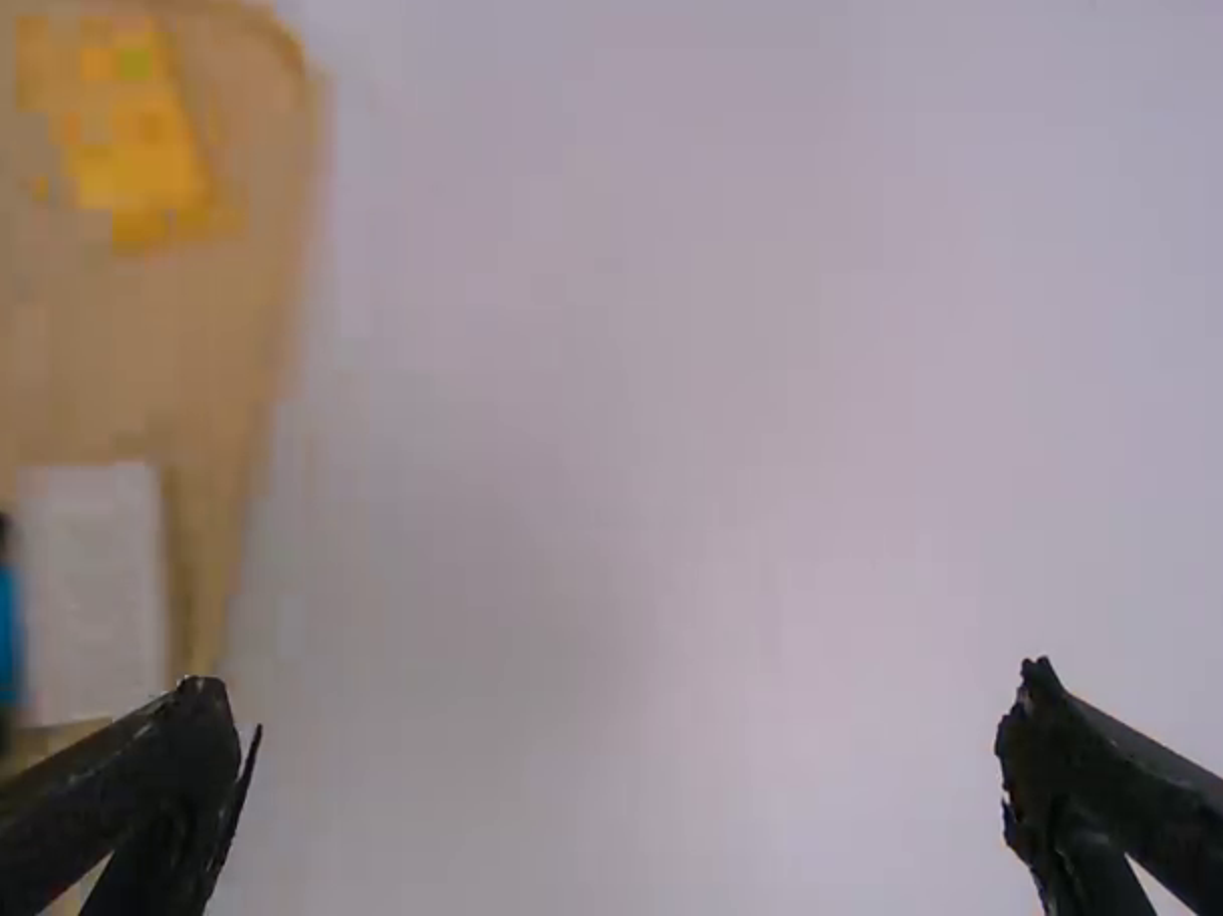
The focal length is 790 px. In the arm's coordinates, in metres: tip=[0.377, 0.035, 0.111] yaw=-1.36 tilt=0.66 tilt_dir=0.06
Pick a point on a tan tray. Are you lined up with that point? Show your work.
Tan tray: at (256, 336)
Spot straight below the gripper: (559, 651)
Gap right in the picture ≈ -0.090 m
Gap up in the picture ≈ 0.091 m
Picture right, in the arm's axes = (cos(yaw), sin(yaw)) = (cos(-1.36), sin(-1.36)) = (0.209, -0.978)
Picture up, in the arm's axes = (-sin(yaw), cos(yaw)) = (0.978, 0.209)
Move = gap right × picture right + gap up × picture up = -0.090 × (0.209, -0.978) + 0.091 × (0.978, 0.209) = (0.070, 0.107) m
Target = tip + move = (0.377, 0.035) + (0.070, 0.107) = (0.447, 0.142) m
Distance to move = √(0.070² + 0.107²) = 0.128 m
Lined up (within 0.02 m)? 0.128 ≥ 0.02, so no
